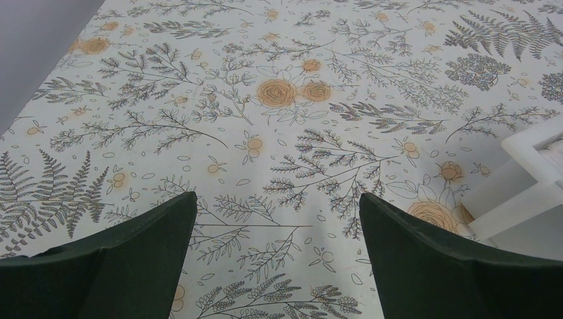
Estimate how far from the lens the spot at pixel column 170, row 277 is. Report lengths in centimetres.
That's 11.6 centimetres.
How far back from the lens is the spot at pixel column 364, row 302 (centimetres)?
The camera is 18.7 centimetres from the spot at pixel column 364, row 302.
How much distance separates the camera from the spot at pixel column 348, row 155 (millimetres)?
Its depth is about 248 millimetres.
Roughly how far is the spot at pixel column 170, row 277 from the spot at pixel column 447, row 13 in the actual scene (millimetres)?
Close to 430 millimetres.
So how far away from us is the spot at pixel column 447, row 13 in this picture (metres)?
Roughly 0.363 metres from the viewpoint.
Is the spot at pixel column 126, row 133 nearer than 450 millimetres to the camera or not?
Yes.
